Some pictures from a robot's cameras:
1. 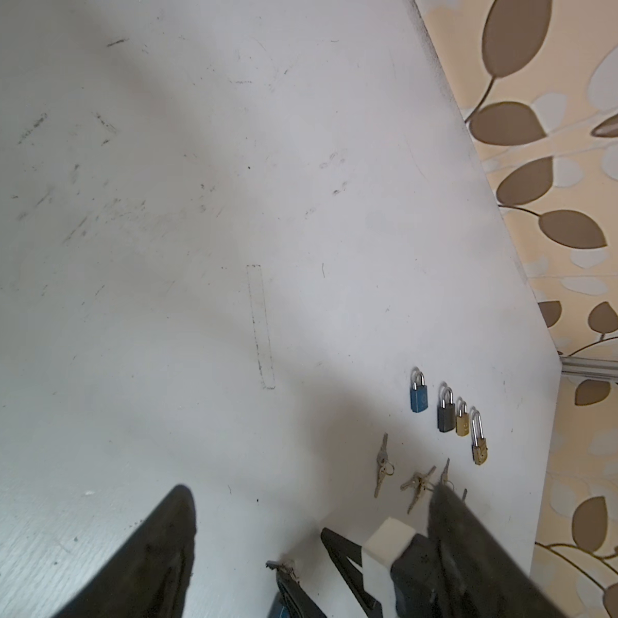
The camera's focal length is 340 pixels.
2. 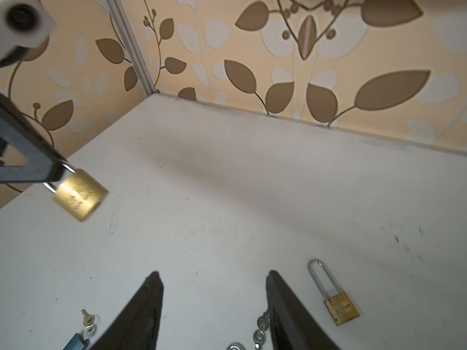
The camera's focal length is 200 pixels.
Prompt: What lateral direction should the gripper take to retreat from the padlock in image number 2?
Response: Right.

